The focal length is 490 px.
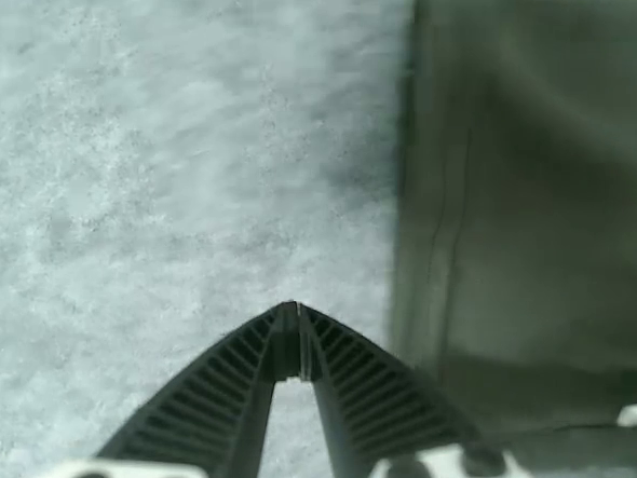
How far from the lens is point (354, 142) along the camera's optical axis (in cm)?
16.2

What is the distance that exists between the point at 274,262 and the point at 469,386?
84 mm

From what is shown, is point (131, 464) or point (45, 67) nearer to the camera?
point (131, 464)

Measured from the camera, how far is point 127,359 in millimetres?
184

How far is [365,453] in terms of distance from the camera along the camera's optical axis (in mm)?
82

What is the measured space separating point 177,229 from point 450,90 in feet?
0.338

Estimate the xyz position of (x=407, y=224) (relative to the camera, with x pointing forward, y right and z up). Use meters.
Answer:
(0.166, 0.031, 0.005)

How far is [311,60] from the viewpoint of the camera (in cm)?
15.7

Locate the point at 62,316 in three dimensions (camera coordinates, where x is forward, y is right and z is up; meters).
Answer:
(0.182, -0.094, -0.029)

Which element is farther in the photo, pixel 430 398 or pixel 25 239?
pixel 25 239

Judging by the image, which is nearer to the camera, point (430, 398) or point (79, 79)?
point (430, 398)

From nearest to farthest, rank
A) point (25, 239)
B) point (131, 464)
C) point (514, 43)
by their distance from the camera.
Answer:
point (131, 464), point (514, 43), point (25, 239)

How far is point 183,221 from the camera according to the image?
0.558 feet

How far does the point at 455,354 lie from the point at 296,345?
0.264ft

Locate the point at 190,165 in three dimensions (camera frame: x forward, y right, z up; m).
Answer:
(0.166, -0.043, 0.025)

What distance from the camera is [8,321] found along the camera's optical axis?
0.183 m

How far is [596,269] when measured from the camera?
0.546 feet

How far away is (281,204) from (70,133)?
0.075 metres

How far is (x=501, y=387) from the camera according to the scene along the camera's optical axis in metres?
0.178

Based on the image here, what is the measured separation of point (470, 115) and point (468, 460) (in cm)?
11.3

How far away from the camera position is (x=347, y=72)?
157 millimetres

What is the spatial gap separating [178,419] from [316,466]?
0.385 feet

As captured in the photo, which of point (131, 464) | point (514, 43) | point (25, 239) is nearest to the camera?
point (131, 464)
